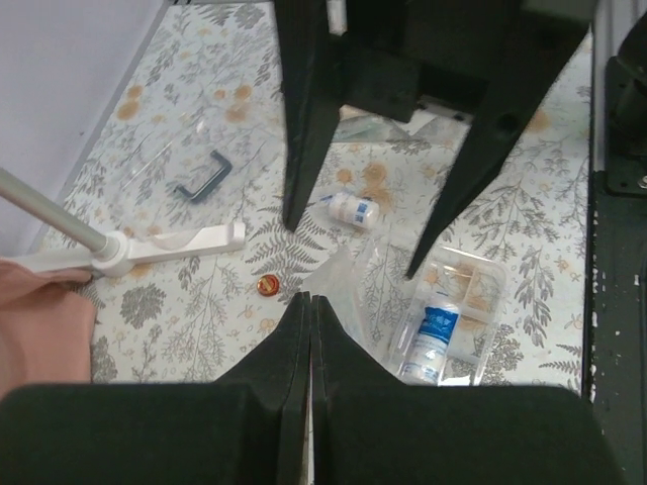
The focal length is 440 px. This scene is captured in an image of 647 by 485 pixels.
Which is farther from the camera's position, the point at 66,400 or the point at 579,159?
the point at 579,159

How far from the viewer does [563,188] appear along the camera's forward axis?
49.2cm

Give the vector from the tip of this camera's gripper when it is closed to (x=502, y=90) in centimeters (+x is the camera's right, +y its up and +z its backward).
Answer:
(6.7, 7.4, -0.5)

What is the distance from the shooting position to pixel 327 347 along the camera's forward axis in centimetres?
9.5

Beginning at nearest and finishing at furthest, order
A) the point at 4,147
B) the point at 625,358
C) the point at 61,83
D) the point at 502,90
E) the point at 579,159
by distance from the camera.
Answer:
1. the point at 502,90
2. the point at 625,358
3. the point at 579,159
4. the point at 4,147
5. the point at 61,83

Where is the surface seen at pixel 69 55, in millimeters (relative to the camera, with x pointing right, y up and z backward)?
(-394, 290, -666)

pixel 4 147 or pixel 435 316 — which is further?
pixel 4 147

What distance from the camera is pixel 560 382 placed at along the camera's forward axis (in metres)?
0.408

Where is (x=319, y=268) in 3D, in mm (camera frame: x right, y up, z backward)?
(-4, -30, -507)

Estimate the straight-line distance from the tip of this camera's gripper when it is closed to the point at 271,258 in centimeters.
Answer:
38.7

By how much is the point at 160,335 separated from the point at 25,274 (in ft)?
0.552

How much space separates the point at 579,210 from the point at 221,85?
53.5 cm

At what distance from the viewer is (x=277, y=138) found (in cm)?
61.4

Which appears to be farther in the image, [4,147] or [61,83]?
[61,83]

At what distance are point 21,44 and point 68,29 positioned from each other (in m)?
0.089

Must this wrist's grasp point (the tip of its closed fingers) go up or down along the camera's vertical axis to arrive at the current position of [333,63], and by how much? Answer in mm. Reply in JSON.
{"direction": "up", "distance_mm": 99}

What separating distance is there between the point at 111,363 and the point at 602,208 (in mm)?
587

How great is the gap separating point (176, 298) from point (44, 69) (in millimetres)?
407

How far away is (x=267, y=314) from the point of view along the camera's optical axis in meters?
0.501

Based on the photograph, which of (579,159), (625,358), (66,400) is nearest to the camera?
(66,400)

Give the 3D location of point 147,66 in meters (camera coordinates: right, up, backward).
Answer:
(-0.307, 0.306, -0.751)

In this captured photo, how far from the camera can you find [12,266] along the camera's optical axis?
1.574 ft

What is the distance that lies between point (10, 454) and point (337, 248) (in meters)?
0.491

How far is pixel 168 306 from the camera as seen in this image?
53.3 cm

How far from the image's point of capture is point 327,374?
0.263 ft

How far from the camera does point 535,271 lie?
45.8 centimetres

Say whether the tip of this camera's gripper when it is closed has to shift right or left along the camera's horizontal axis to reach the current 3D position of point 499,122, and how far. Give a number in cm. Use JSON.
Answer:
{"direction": "right", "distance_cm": 6.9}
